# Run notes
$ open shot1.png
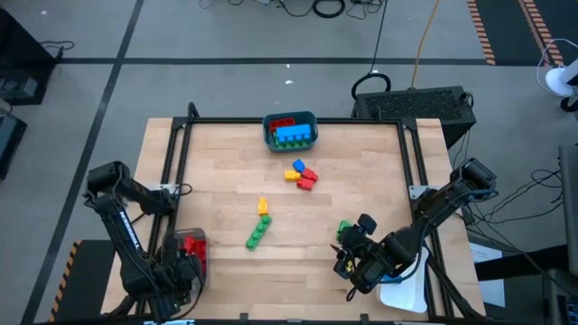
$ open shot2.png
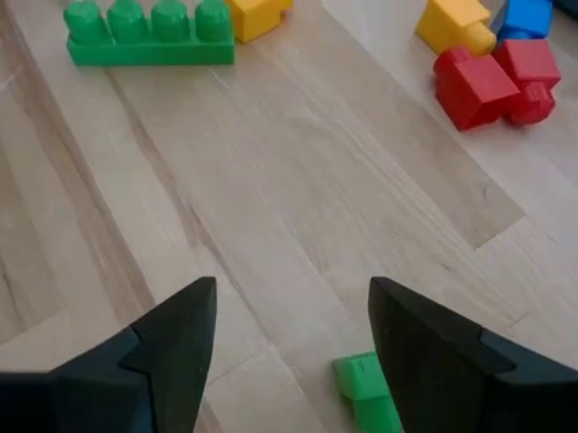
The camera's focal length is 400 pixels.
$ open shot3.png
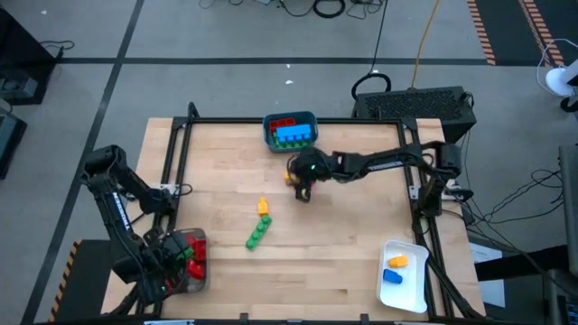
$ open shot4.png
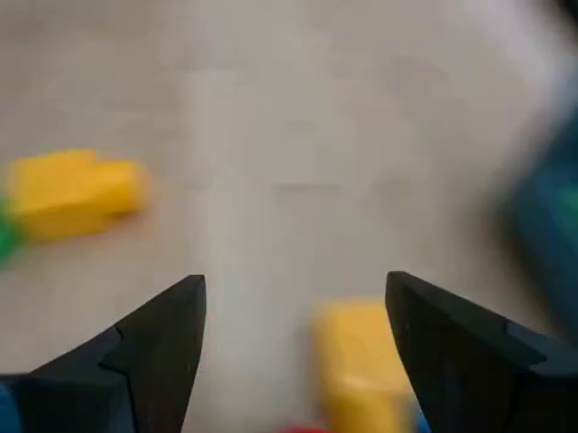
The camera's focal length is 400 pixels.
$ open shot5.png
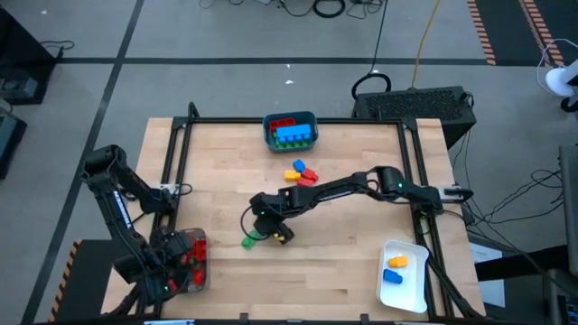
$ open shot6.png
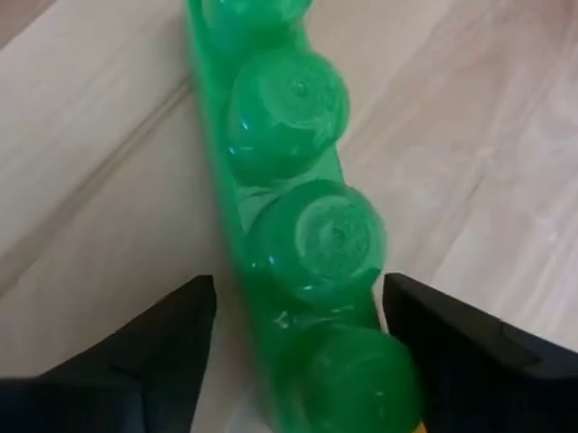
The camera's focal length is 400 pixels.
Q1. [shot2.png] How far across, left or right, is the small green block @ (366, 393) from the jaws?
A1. 42 millimeters to the right, roughly.

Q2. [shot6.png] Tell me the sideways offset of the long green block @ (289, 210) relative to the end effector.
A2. Just about 4 millimeters to the left.

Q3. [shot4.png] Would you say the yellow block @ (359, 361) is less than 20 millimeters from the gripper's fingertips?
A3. Nope.

